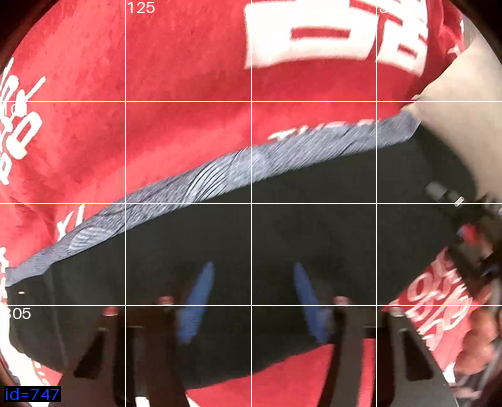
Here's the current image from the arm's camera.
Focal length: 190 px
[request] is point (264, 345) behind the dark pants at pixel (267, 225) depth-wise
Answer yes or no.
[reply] No
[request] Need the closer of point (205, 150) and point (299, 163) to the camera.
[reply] Point (299, 163)
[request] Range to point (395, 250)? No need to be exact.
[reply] 12 centimetres
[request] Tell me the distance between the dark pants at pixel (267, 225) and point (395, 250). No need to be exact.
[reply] 11 centimetres
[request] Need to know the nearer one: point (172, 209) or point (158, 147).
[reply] Point (172, 209)
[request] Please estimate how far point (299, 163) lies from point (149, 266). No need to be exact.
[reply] 15 centimetres
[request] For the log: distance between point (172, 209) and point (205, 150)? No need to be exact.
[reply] 9 centimetres
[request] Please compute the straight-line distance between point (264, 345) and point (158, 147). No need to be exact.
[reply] 23 centimetres
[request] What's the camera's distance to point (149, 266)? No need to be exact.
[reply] 13 centimetres
